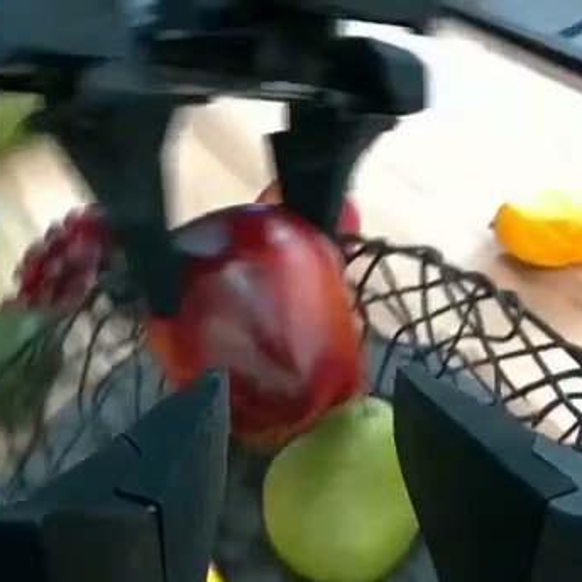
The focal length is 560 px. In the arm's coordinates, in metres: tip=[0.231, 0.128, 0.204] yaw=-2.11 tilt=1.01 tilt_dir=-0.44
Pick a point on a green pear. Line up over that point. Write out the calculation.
Green pear: at (339, 518)
Going straight down, the gripper lands at: (352, 568)
Gap right in the picture ≈ -0.003 m
Gap up in the picture ≈ 0.017 m
Picture right, in the arm's axes = (cos(yaw), sin(yaw)) = (cos(-2.11), sin(-2.11)) = (-0.513, -0.858)
Picture up, in the arm's axes = (-sin(yaw), cos(yaw)) = (0.858, -0.513)
Move = gap right · picture right + gap up · picture up = -0.003 · (-0.513, -0.858) + 0.017 · (0.858, -0.513) = (0.016, -0.006) m
New position = tip + move = (0.231, 0.128) + (0.016, -0.006) = (0.247, 0.122) m
Length of the move = √(0.016² + (-0.006)²) = 0.017 m
Lined up before moving (within 0.02 m)? 0.017 < 0.02, so yes
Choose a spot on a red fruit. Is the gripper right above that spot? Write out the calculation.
Red fruit: at (264, 322)
Going straight down, the gripper lands at: (352, 568)
Gap right in the picture ≈ -0.019 m
Gap up in the picture ≈ 0.049 m
Picture right, in the arm's axes = (cos(yaw), sin(yaw)) = (cos(-2.11), sin(-2.11)) = (-0.513, -0.858)
Picture up, in the arm's axes = (-sin(yaw), cos(yaw)) = (0.858, -0.513)
Move = gap right · picture right + gap up · picture up = -0.019 · (-0.513, -0.858) + 0.049 · (0.858, -0.513) = (0.052, -0.009) m
New position = tip + move = (0.231, 0.128) + (0.052, -0.009) = (0.283, 0.119) m
Length of the move = √(0.052² + (-0.009)²) = 0.053 m
Lined up (within 0.02 m)? 0.053 ≥ 0.02, so no
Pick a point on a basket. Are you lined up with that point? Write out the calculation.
Basket: at (445, 322)
Going straight down, the gripper lands at: (352, 568)
Gap right in the picture ≈ 0.078 m
Gap up in the picture ≈ 0.176 m
Picture right, in the arm's axes = (cos(yaw), sin(yaw)) = (cos(-2.11), sin(-2.11)) = (-0.513, -0.858)
Picture up, in the arm's axes = (-sin(yaw), cos(yaw)) = (0.858, -0.513)
Move = gap right · picture right + gap up · picture up = 0.078 · (-0.513, -0.858) + 0.176 · (0.858, -0.513) = (0.111, -0.157) m
New position = tip + move = (0.231, 0.128) + (0.111, -0.157) = (0.342, -0.029) m
Length of the move = √(0.111² + (-0.157)²) = 0.192 m
Lined up (within 0.02 m)? 0.192 ≥ 0.02, so no
